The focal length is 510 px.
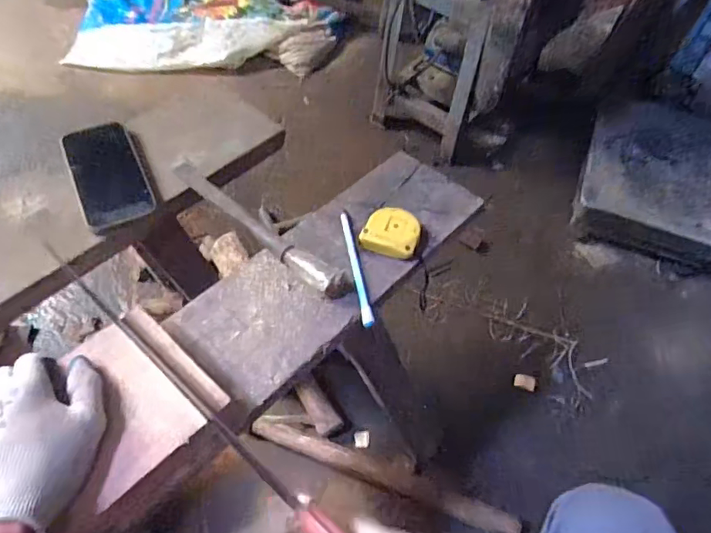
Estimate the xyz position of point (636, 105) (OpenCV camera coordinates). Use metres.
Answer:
(0.739, -0.425, 1.334)

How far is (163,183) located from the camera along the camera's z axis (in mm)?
592

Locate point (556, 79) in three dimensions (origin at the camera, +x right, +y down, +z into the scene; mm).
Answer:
(593, -552, 1498)

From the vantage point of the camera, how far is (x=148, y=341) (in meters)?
0.444

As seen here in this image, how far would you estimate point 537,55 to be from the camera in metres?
1.496

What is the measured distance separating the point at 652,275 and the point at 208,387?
102.7cm

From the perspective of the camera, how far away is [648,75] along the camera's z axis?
1300mm

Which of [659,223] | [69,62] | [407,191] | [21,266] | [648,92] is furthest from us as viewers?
[69,62]

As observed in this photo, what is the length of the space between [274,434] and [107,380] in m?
0.484

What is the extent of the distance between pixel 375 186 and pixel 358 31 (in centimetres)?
114.0

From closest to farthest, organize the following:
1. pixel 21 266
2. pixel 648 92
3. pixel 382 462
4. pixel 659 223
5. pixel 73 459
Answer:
pixel 73 459
pixel 21 266
pixel 382 462
pixel 659 223
pixel 648 92

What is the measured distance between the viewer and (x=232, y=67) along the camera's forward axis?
58.48 inches

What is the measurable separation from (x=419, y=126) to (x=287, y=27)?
1.738 ft

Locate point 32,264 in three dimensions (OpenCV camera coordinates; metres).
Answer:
(-0.329, -0.002, 0.515)

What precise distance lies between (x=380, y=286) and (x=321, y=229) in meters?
0.102

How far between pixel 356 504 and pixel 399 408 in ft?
0.566

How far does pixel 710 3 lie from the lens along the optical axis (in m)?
1.161

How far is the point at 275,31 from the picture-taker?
4.851ft

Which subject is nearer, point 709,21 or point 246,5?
point 709,21

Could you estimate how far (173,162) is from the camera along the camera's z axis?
0.614 m

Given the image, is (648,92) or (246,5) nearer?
(648,92)

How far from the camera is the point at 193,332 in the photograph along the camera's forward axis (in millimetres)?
487
